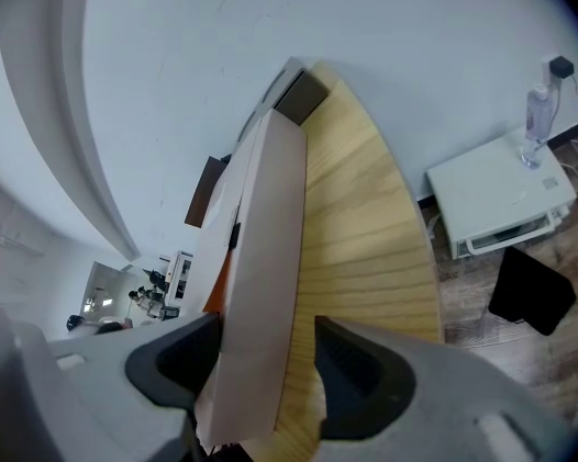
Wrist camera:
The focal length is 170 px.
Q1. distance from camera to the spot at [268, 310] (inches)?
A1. 4in

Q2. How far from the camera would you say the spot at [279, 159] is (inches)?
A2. 5in

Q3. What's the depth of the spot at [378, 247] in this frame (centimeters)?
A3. 9cm

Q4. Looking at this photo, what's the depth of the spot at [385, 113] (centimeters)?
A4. 34cm

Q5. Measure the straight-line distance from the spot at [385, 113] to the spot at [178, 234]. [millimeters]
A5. 1455mm

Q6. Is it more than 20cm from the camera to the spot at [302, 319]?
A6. No

